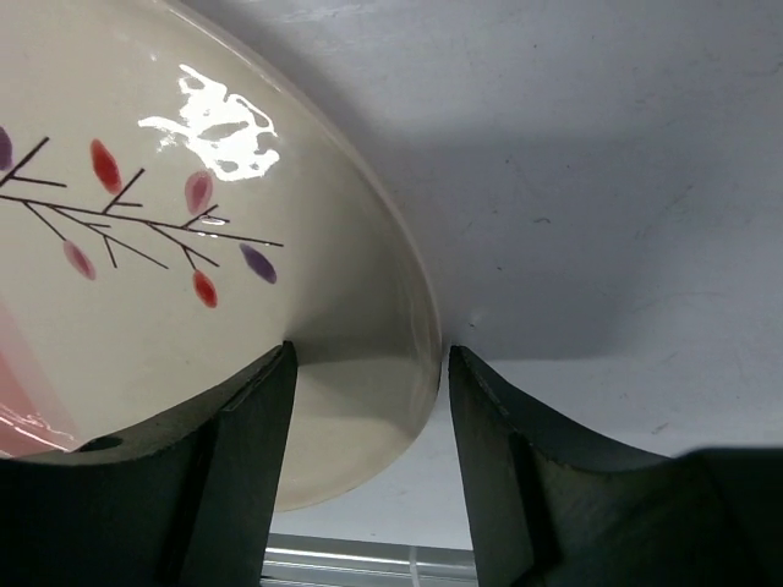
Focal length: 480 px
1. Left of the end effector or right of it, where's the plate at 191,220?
left
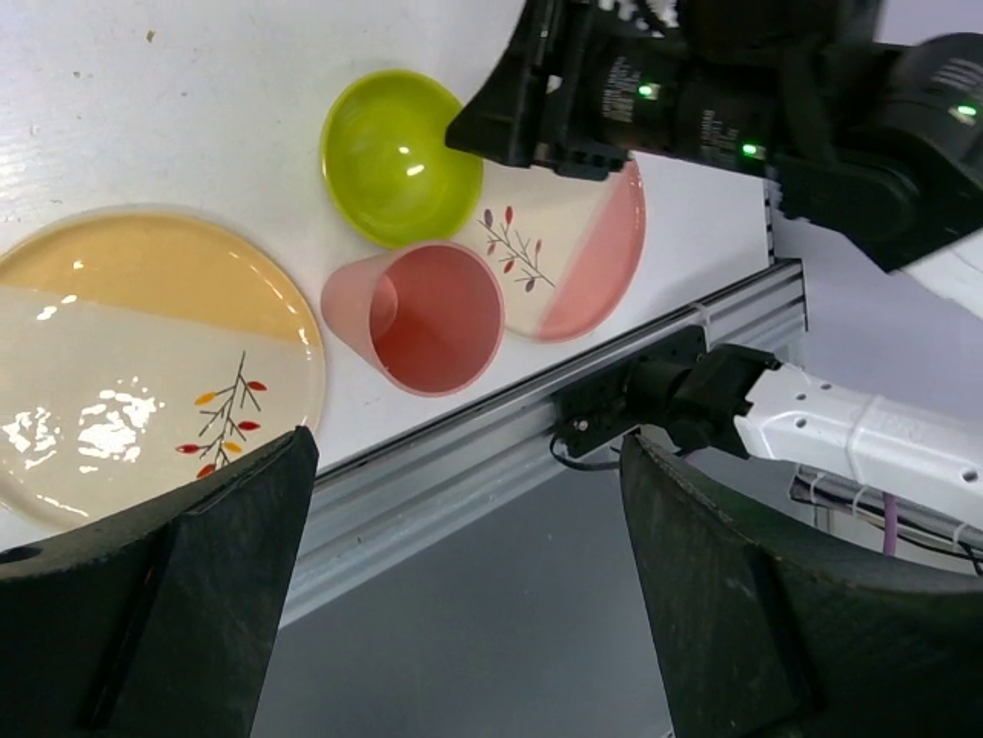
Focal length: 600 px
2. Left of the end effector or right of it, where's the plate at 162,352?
left
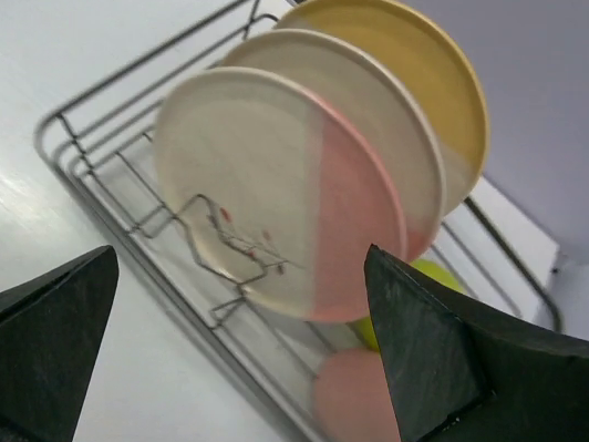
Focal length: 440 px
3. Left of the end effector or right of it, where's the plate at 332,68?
right
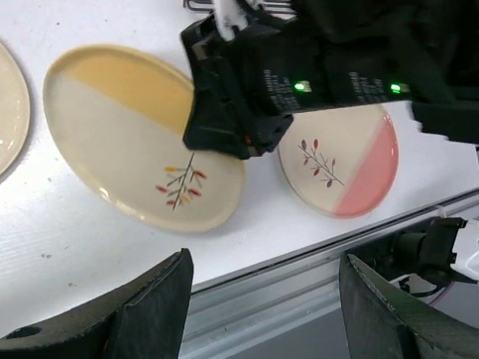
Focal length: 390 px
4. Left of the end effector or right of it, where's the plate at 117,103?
left
